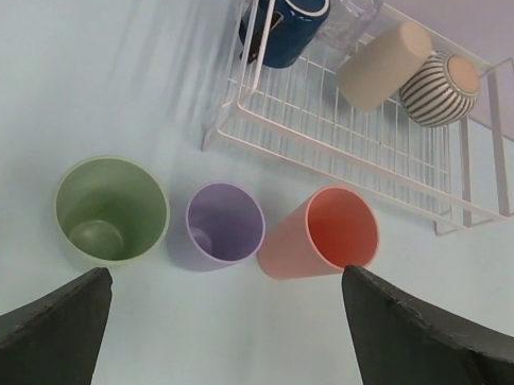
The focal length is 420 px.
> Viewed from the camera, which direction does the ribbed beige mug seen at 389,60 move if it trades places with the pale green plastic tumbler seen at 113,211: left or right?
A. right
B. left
B
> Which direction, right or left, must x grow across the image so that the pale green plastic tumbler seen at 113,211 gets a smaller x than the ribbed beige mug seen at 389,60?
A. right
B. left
A
